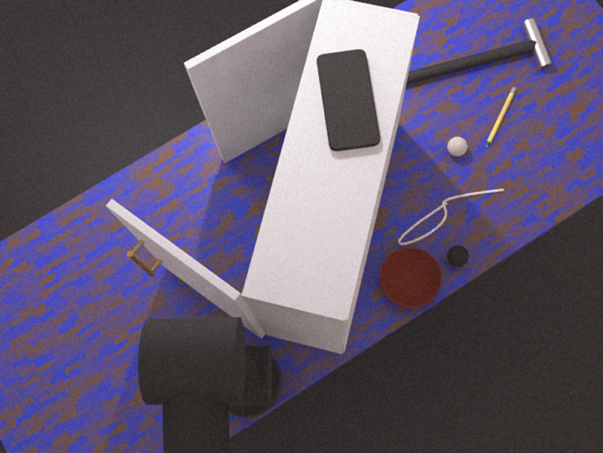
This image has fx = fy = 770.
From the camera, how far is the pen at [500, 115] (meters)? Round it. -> about 1.6 m
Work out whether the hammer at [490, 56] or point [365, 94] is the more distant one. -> the hammer at [490, 56]
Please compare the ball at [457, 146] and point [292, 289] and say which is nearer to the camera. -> point [292, 289]
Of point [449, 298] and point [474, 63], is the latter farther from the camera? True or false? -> false
